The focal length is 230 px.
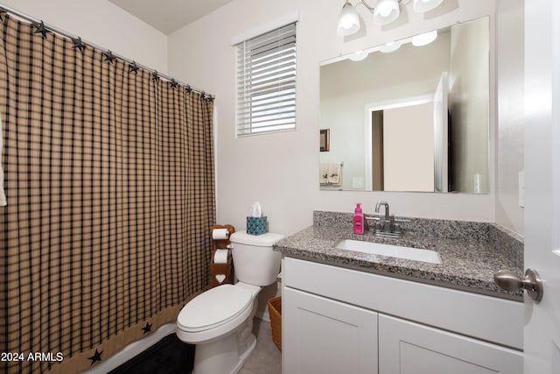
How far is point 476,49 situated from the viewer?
3.79 ft

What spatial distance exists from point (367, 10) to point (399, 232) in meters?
1.34

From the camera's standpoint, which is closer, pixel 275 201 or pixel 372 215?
pixel 372 215

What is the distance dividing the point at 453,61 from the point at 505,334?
1255 mm

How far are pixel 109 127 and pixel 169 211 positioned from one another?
2.08 feet

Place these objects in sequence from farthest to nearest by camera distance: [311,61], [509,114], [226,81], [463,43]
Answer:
[226,81] > [311,61] > [463,43] > [509,114]

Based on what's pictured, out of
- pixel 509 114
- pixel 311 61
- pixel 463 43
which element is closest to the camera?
pixel 509 114

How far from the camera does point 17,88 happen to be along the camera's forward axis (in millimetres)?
1029

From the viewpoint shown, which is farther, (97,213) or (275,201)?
(275,201)

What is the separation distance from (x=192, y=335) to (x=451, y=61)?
1938 mm

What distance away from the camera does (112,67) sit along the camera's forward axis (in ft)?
4.43

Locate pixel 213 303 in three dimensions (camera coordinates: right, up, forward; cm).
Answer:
(-39, -67, 133)

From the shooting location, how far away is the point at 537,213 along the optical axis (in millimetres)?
473

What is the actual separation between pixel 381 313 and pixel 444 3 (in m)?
1.57

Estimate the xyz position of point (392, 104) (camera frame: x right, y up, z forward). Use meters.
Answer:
(0.66, 0.48, 1.36)

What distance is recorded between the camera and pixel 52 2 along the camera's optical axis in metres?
1.63

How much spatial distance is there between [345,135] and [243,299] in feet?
3.93

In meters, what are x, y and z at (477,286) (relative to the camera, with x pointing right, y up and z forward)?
(0.62, -0.31, 0.72)

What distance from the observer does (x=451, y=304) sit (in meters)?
0.77

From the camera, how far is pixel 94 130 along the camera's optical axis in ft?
4.20

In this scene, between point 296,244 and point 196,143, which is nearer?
point 296,244

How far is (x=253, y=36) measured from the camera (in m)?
1.83

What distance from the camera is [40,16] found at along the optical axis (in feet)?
5.19
